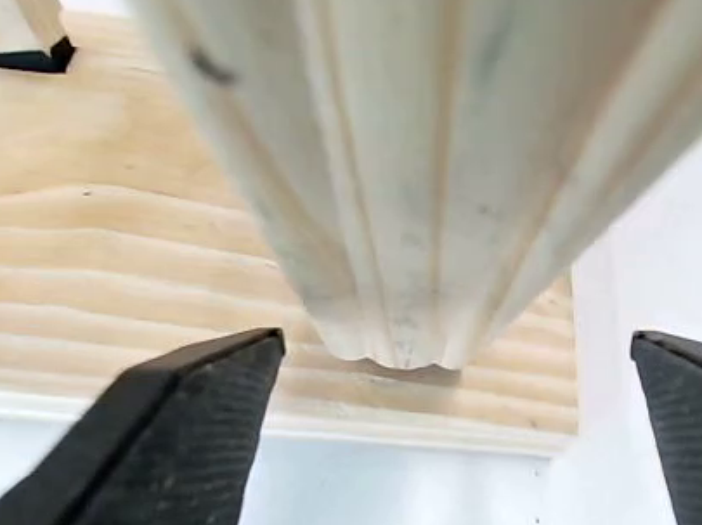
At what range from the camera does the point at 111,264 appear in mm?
161

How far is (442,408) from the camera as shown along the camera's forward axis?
14.8 centimetres

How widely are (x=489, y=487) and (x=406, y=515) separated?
26mm

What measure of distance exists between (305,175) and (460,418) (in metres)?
0.109

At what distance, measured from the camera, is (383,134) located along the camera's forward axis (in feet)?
0.168

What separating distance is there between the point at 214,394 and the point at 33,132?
0.146m

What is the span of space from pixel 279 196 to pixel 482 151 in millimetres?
25

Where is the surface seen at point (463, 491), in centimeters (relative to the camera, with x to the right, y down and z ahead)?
(3.3, 6.9, 15.0)

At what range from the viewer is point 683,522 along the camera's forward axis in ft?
0.239

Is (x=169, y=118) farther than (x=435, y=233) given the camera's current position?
Yes

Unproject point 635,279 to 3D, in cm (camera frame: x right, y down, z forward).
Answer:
(10.7, 0.6, 18.4)

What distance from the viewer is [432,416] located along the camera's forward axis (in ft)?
0.484

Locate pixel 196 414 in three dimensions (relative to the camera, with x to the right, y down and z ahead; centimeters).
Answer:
(-2.0, 2.1, 7.4)

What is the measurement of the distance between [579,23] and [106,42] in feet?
0.665

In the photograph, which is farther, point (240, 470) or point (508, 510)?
point (508, 510)

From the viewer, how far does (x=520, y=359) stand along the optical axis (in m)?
0.154

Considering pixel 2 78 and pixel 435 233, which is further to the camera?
pixel 2 78

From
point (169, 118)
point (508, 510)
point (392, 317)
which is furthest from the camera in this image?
point (169, 118)

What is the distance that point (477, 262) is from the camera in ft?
0.233

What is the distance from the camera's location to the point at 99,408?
69 millimetres

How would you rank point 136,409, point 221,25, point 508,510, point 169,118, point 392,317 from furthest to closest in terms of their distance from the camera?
1. point 169,118
2. point 508,510
3. point 392,317
4. point 136,409
5. point 221,25

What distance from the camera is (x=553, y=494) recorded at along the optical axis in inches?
5.82

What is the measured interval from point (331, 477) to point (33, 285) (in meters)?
0.096
